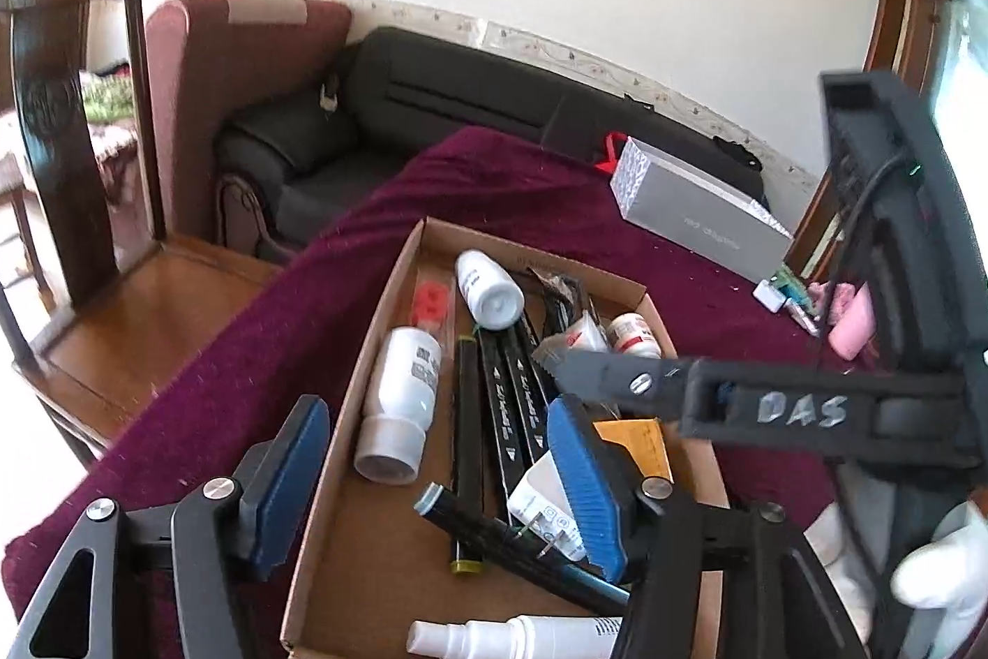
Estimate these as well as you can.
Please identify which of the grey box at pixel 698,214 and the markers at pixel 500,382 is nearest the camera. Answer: The nearer one is the markers.
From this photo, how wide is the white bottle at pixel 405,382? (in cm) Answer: Roughly 3.2 cm.
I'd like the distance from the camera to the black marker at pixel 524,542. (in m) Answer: It's about 0.143 m away.
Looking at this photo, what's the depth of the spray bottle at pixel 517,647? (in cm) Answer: Roughly 11.0 cm.
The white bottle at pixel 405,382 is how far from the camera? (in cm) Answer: The white bottle at pixel 405,382 sits about 19.3 cm away.
